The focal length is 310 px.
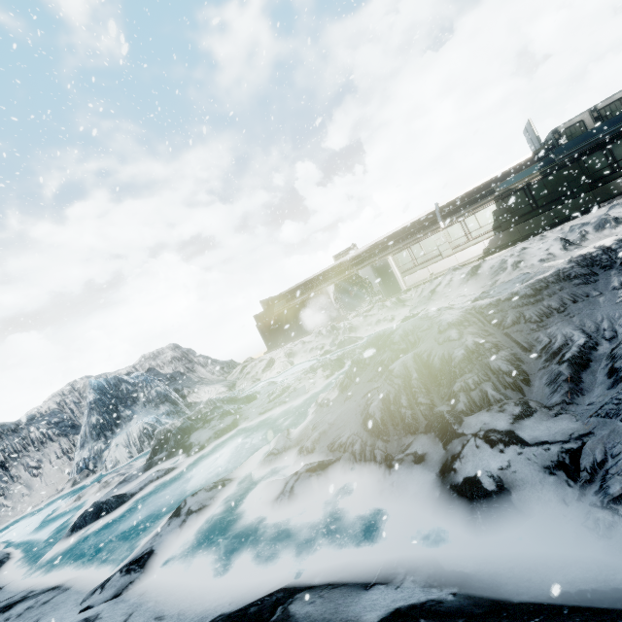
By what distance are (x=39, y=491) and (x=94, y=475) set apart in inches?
157

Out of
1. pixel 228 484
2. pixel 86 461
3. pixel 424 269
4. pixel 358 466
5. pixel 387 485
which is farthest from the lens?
pixel 424 269

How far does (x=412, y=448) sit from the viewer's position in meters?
4.93

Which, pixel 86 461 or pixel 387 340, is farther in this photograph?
pixel 86 461

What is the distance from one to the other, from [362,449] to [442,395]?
68.9 inches

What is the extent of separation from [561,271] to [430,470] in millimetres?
4536

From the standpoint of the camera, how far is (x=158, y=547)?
595 cm

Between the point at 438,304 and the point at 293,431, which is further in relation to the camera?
the point at 438,304

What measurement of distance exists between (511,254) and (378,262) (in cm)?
923

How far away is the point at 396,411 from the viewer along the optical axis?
563 centimetres

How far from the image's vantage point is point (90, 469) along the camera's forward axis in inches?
650

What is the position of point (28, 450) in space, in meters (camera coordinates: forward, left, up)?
(18.94, 17.19, -8.49)

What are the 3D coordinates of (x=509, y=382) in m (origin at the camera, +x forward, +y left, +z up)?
(4.77, -3.05, -1.10)

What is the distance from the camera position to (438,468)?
4336 millimetres

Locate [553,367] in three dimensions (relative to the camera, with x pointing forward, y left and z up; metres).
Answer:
(4.54, -3.54, -0.83)

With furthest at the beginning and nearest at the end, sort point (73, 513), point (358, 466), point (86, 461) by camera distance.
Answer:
point (86, 461) → point (73, 513) → point (358, 466)

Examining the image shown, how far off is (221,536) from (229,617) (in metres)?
2.74

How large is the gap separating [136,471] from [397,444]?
37.0 ft

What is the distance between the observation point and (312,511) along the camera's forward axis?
513 centimetres

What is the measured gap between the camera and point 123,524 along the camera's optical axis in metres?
8.76

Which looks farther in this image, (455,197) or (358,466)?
(455,197)

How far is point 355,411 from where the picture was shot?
22.8 feet

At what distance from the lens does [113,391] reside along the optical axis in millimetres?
22188
